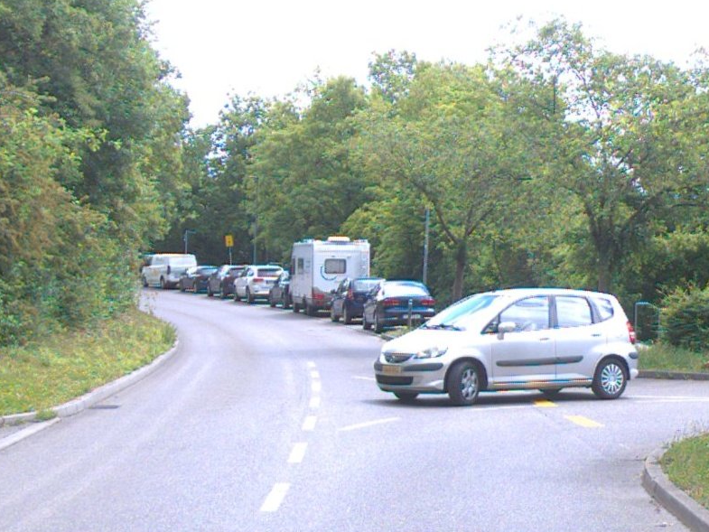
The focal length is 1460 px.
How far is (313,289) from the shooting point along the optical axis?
56.1 m

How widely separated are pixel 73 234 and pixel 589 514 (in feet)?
58.3

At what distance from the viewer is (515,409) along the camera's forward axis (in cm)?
1862

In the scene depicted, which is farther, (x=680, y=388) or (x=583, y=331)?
(x=680, y=388)

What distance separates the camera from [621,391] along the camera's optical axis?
2043cm

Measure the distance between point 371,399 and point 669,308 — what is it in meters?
12.8

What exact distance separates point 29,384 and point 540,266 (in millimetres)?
26368

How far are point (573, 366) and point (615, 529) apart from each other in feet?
35.7

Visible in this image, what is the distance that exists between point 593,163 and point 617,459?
13089mm

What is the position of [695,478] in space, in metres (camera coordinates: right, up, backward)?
(2.49, -1.49, -10.49)

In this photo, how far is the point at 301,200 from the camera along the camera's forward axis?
7962 cm

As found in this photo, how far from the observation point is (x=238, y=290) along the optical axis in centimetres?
7267

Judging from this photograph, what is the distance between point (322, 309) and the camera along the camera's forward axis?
56.7 meters

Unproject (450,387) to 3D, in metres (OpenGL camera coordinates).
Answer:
(1.27, -1.52, -19.21)

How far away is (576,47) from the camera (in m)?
26.9

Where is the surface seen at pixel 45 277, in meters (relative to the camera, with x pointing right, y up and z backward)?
(-5.23, -0.19, -25.83)

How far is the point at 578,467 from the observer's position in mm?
12434

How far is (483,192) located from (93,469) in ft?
52.2

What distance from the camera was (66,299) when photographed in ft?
92.4

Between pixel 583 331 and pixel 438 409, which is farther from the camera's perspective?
pixel 583 331

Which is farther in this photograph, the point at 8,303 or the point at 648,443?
the point at 8,303

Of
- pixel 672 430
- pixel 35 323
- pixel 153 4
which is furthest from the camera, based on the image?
pixel 153 4

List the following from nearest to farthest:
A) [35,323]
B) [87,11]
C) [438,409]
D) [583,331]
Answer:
1. [438,409]
2. [583,331]
3. [35,323]
4. [87,11]
